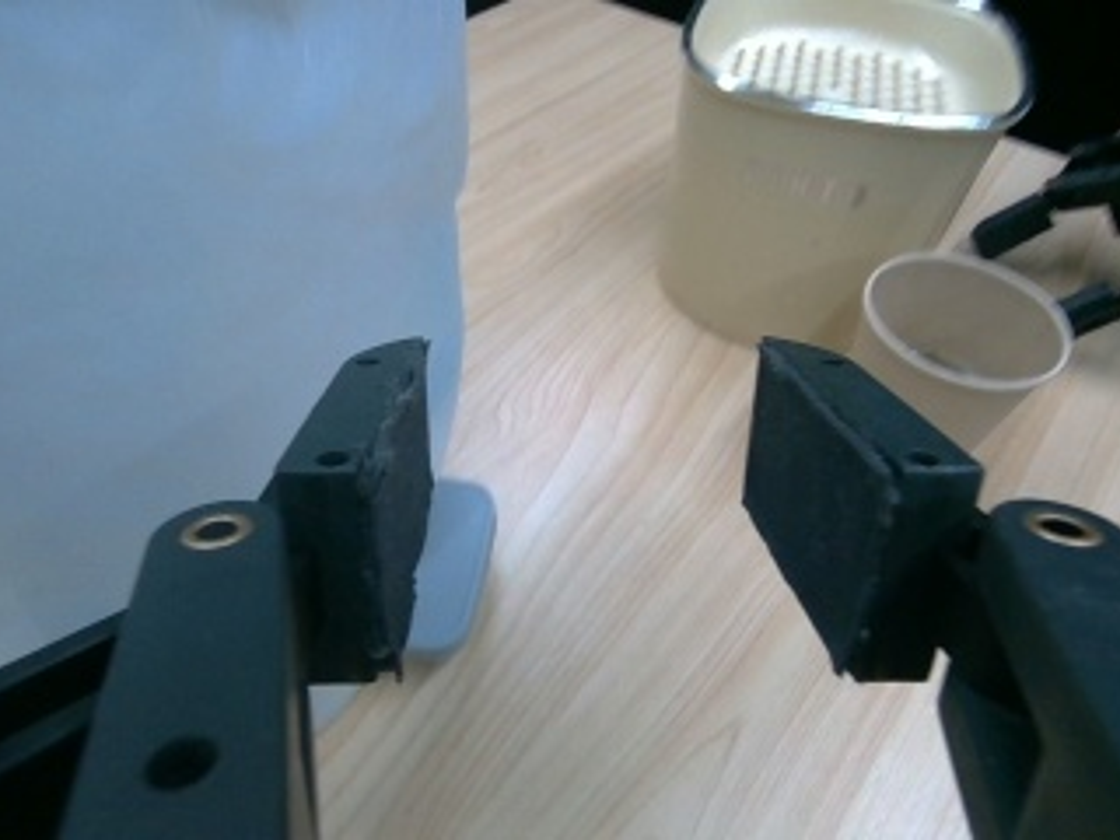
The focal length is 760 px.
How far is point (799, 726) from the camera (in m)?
0.262
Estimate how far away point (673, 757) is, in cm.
25.4
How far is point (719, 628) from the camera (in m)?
0.285
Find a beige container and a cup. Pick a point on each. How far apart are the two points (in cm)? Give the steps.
Beige container: at (799, 127), depth ≈ 29.5 cm
Cup: at (964, 341), depth ≈ 32.1 cm
Offset across the image ≈ 11.3 cm
Depth offset = 32.1 - 29.5 = 2.6 cm
Total distance = √(offset across the image² + depth offset²) = √(11.3² + 2.6²) = 11.6 cm
